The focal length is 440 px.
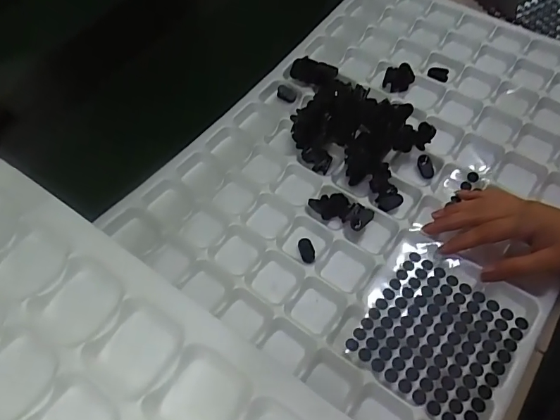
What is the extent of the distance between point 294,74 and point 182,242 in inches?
9.33

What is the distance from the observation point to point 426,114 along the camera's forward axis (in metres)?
0.455

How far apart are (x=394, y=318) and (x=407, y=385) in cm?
5.0

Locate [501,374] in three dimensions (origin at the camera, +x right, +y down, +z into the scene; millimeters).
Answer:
(164, 122, 323)

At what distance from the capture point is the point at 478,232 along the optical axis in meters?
0.358

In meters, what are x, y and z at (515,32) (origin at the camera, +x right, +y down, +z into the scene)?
(0.283, -0.214, 0.522)

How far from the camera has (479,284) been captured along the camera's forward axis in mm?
365

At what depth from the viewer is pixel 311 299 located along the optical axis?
0.374 metres

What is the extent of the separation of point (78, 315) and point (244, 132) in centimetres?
27.9

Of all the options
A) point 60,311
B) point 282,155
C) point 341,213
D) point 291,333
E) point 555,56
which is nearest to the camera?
point 60,311

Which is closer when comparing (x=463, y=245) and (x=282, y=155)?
(x=463, y=245)

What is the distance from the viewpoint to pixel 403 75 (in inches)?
18.34

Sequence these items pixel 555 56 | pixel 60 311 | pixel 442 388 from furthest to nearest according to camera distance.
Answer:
pixel 555 56, pixel 442 388, pixel 60 311

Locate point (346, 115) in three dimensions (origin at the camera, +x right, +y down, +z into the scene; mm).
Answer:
(64, -91, 416)

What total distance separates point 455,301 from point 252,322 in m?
0.167

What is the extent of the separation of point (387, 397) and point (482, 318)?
0.328 feet

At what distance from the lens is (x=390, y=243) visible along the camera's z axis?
1.294ft

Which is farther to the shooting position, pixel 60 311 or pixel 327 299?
pixel 327 299

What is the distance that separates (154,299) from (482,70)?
0.443 metres

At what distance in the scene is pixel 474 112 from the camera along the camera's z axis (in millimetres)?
457

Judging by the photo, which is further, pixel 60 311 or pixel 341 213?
pixel 341 213

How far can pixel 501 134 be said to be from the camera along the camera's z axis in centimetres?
44.4

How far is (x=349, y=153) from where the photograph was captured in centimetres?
42.4
